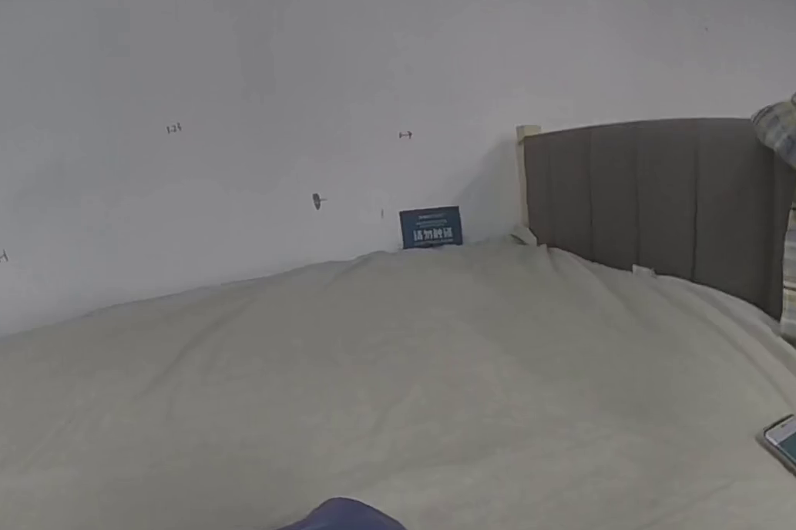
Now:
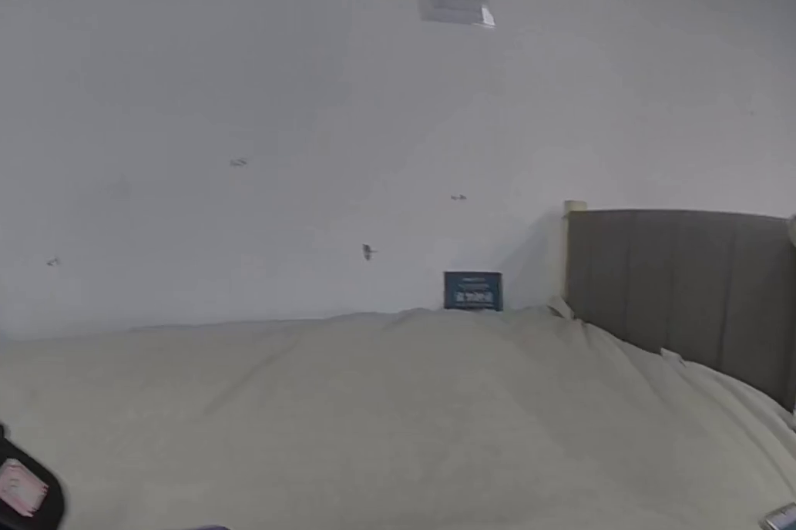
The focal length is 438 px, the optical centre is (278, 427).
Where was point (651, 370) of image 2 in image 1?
[624, 289]
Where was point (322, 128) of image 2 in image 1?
[255, 82]
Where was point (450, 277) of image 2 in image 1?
[406, 217]
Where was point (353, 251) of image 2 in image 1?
[302, 203]
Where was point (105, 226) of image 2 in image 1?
[48, 214]
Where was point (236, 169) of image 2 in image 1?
[171, 135]
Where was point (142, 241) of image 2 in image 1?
[86, 223]
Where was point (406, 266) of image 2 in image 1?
[359, 209]
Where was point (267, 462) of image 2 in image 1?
[212, 427]
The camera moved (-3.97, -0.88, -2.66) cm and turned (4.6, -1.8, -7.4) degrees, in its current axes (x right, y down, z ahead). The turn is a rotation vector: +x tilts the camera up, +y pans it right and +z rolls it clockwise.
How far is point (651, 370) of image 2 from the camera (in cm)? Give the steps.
In image 1: (624, 289)
Lens distortion: too large to triangulate
Depth ≈ 54.4 cm
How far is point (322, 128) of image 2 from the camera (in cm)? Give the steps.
In image 1: (255, 82)
Lens distortion: too large to triangulate
Depth ≈ 101.1 cm
